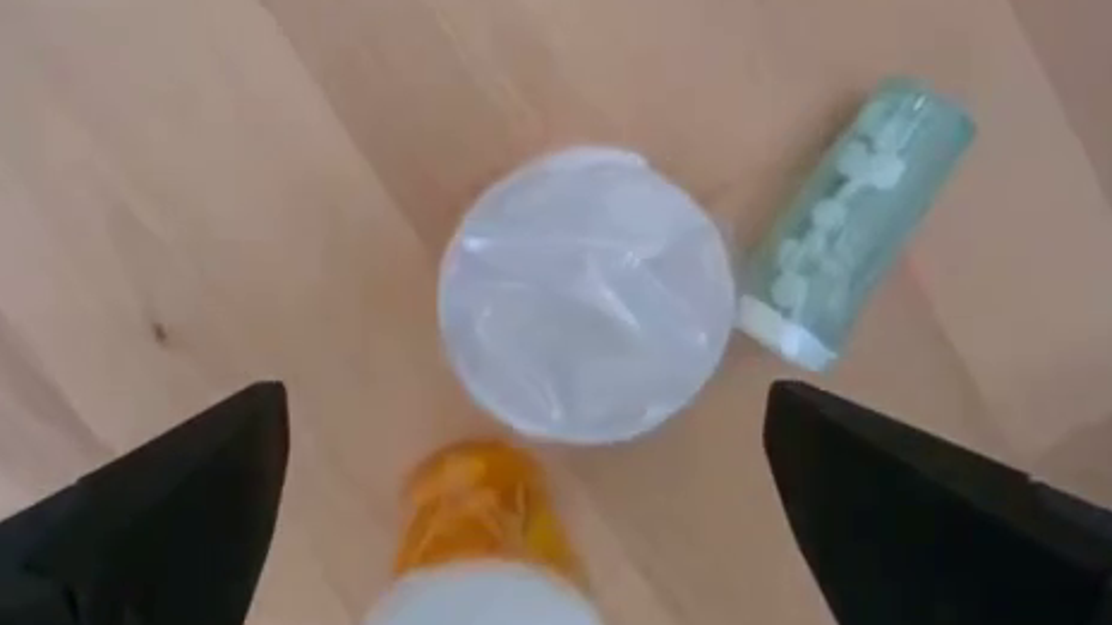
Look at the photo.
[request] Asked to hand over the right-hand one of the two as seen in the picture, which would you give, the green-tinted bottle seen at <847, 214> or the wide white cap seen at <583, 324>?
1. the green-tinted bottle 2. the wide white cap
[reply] 1
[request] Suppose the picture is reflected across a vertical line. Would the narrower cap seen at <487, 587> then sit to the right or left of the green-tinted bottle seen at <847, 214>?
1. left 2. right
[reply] 2
